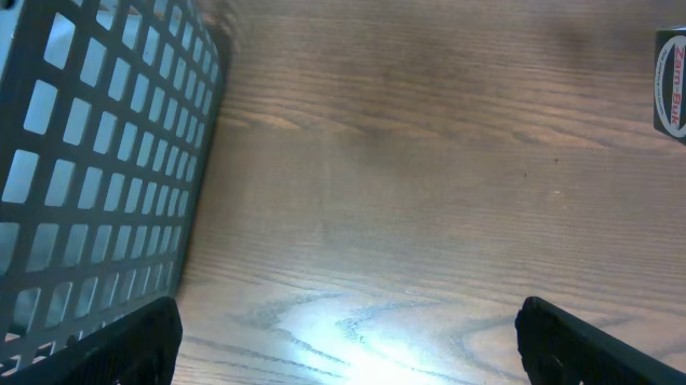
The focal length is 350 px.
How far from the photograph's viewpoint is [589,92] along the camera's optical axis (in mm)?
390

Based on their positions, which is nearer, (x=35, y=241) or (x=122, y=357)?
(x=122, y=357)

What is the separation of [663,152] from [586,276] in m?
0.161

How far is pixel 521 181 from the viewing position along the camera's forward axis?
1.258 ft

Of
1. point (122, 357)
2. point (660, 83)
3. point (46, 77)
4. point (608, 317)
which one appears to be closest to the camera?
point (122, 357)

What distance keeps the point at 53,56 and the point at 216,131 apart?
0.810 feet

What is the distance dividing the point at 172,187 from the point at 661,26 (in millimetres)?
555

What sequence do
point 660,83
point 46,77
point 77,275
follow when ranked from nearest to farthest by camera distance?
point 46,77
point 660,83
point 77,275

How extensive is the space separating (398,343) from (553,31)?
0.396m

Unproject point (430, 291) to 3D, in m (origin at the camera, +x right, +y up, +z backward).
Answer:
(0.094, -0.107, -0.377)

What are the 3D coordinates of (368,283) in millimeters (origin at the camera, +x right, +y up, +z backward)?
(28, -99, -383)

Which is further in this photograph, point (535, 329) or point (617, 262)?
point (617, 262)

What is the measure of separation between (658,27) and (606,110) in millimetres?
115

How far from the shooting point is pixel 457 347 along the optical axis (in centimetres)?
36.8

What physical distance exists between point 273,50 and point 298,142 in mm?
121

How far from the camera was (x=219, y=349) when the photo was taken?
38.7 cm

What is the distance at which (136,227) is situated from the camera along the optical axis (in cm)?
27.8

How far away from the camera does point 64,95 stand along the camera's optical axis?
183 millimetres

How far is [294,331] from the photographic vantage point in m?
0.383

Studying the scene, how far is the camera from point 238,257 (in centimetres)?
39.8

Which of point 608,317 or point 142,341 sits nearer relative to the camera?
point 142,341

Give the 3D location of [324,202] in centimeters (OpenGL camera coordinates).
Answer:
(-2.1, -1.1, -39.8)

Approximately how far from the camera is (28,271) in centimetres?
18.0
